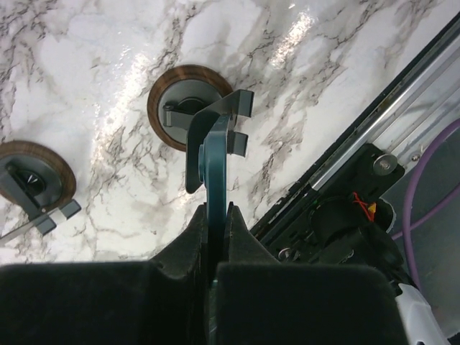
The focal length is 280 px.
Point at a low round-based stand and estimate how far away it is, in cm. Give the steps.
Location: (185, 89)
Endpoints: (156, 133), (208, 68)
Size in pixels = sqrt((208 - 156)^2 + (133 - 68)^2) = 83 px
Real size ≈ 8.8 cm
Depth = focal length * real size / size in pixels = 280 * 8.8 / 83 = 29.7 cm
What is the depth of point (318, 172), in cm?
35.3
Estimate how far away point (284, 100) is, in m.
0.300
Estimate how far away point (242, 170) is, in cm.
34.3
